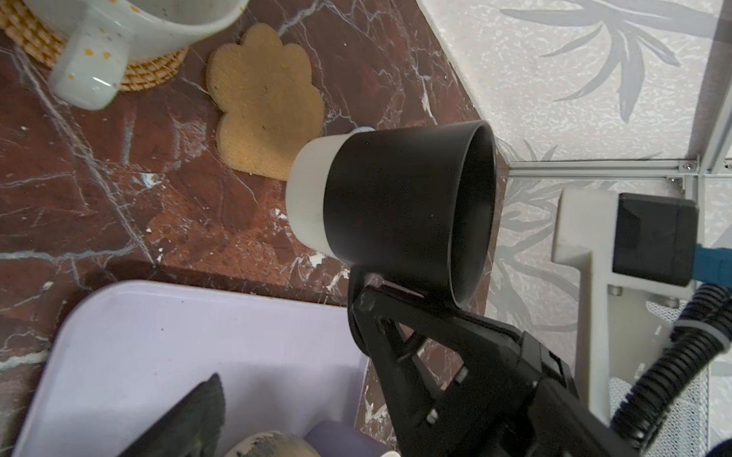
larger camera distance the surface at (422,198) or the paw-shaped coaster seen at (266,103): The paw-shaped coaster seen at (266,103)
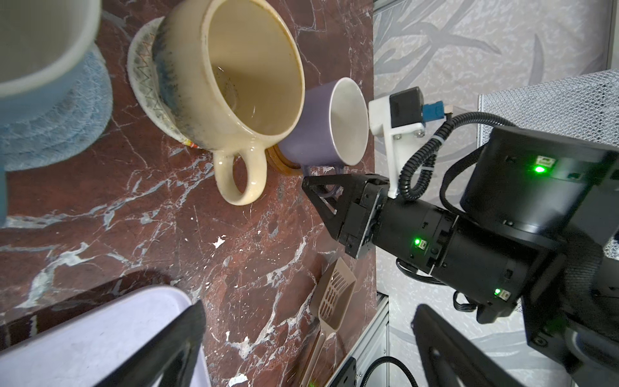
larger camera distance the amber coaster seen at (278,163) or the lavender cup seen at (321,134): The amber coaster
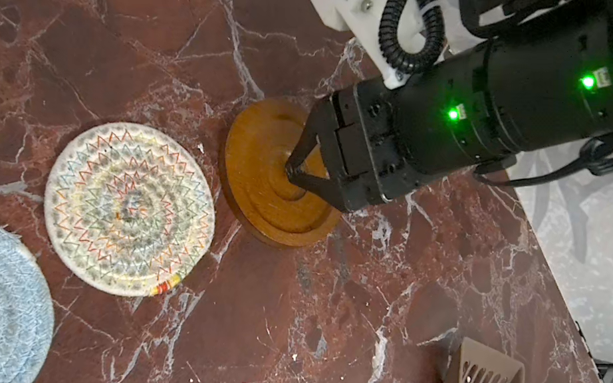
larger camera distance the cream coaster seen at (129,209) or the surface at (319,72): The surface at (319,72)
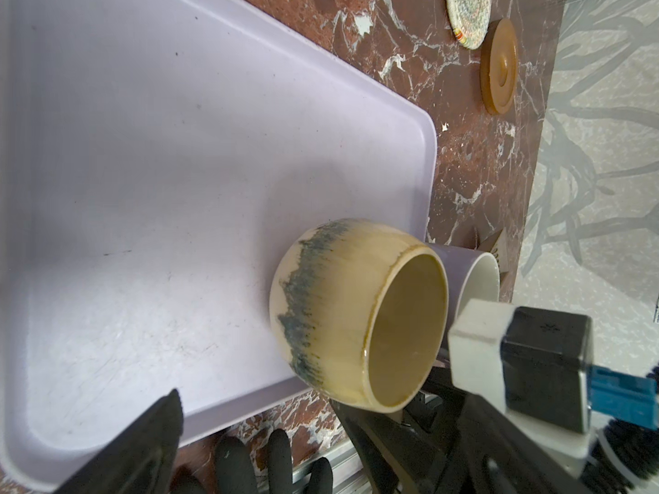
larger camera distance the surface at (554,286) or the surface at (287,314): The surface at (554,286)
